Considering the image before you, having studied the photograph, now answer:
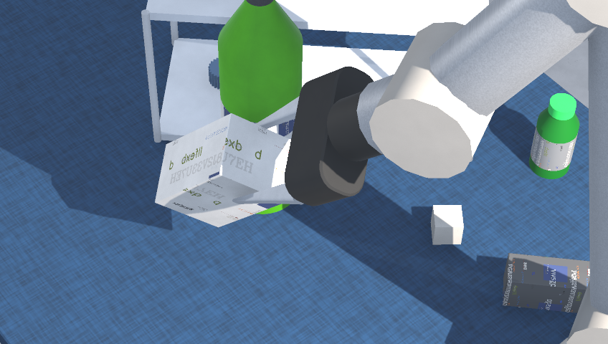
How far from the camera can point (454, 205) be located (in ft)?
5.102

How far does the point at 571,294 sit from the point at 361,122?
398mm

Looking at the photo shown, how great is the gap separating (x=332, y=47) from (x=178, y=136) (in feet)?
0.779

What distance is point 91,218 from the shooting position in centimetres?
157.5

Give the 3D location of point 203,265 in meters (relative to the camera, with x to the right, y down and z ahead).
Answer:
(-0.112, 0.104, 1.535)

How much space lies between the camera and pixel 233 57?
4.624 ft

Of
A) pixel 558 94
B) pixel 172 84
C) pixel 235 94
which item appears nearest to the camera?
pixel 235 94

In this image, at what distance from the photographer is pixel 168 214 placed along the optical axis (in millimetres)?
1581

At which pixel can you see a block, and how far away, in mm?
(447, 224), 1537 mm

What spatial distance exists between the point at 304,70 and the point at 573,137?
1.140ft

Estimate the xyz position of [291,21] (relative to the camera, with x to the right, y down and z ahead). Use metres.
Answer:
(-0.013, -0.154, 1.423)

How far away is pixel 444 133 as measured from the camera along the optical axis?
112.8 centimetres

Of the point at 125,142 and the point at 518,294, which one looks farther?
the point at 125,142

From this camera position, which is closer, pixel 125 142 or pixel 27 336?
pixel 27 336

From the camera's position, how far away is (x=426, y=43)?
1165 mm

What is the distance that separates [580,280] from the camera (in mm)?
1474

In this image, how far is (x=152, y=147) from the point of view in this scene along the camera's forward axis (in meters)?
1.646

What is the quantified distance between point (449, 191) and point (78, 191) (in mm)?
429

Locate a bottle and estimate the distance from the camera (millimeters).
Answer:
[555,137], 1569 millimeters
